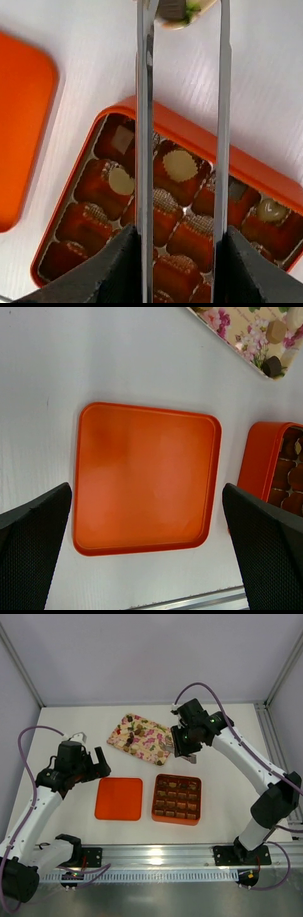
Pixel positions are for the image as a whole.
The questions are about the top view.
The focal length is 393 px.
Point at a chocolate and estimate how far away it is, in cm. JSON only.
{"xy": [180, 166], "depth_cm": 31.8}
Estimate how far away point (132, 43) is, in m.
0.311
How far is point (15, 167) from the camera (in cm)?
36.7
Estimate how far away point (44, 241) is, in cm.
32.6
